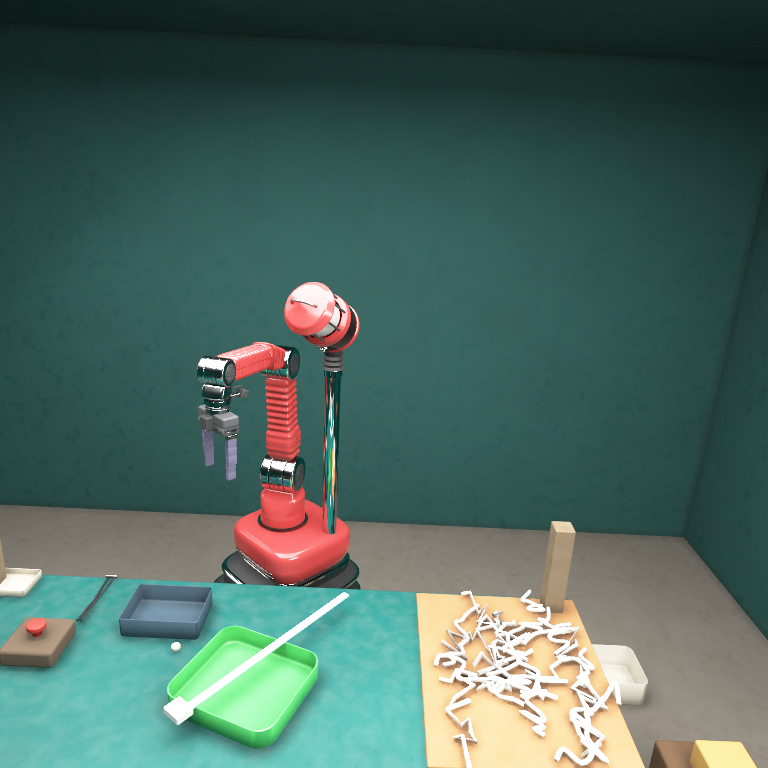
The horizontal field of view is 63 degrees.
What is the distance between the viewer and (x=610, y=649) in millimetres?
2736

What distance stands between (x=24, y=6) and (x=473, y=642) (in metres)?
3.04

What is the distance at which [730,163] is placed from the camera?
3153mm

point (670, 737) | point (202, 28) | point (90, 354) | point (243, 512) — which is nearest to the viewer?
point (670, 737)

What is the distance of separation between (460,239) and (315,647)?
2.22m

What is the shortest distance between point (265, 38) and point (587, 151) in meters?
1.66

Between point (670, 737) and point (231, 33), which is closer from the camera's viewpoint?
point (670, 737)

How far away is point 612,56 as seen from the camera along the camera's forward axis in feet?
9.86

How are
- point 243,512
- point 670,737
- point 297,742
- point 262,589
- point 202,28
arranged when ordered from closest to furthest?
1. point 297,742
2. point 262,589
3. point 670,737
4. point 202,28
5. point 243,512

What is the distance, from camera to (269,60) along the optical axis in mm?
3025

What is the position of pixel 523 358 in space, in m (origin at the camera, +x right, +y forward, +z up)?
(0.774, 3.481, 0.142)

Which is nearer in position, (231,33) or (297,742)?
(297,742)

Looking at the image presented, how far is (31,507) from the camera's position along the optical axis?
12.410 feet

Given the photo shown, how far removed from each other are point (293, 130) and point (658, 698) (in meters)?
3.06

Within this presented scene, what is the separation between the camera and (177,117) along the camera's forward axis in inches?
122.37

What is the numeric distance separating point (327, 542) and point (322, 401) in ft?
5.05

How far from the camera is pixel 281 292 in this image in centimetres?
337.7

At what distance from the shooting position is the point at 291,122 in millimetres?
3111

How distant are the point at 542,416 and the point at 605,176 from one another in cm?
132.1

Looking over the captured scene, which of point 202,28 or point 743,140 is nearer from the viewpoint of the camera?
point 202,28

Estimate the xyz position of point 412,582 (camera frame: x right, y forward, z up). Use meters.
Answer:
(0.148, 3.265, -1.033)

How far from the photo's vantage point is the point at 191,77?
3.05 m

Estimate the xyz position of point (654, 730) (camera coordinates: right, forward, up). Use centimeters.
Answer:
(105.5, 244.6, -135.1)
